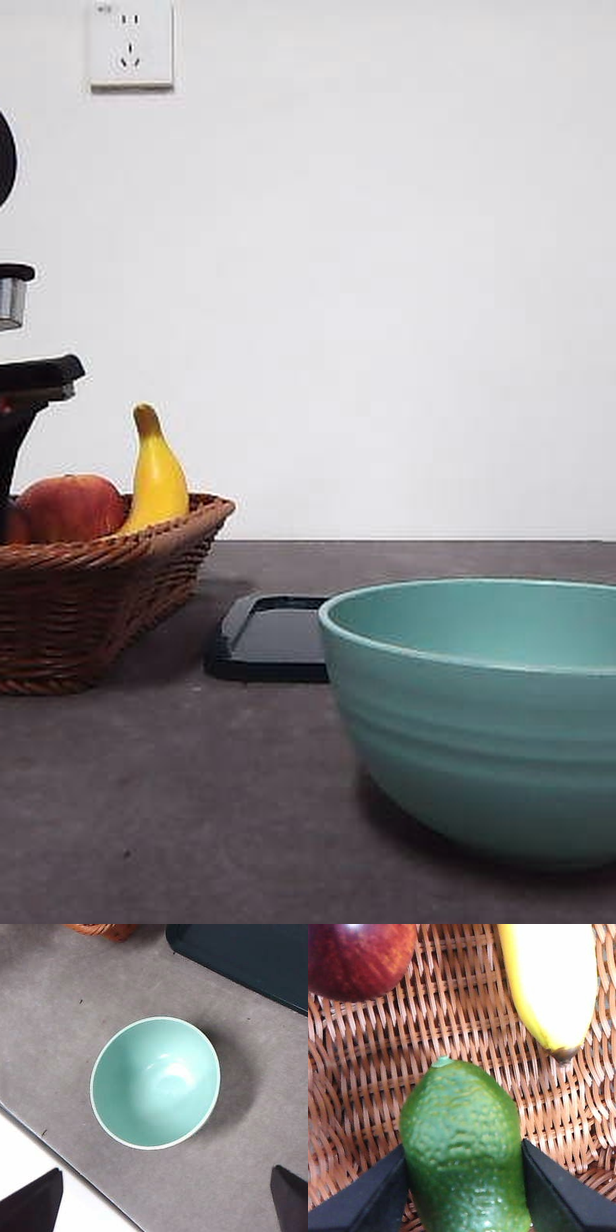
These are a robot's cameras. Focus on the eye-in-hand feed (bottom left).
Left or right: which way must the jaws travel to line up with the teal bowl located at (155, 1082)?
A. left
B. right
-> A
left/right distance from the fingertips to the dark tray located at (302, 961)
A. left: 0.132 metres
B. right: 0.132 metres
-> B
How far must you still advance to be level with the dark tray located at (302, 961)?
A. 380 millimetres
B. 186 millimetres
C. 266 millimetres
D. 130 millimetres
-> C
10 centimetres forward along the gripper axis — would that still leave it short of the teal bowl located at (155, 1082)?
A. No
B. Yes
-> B
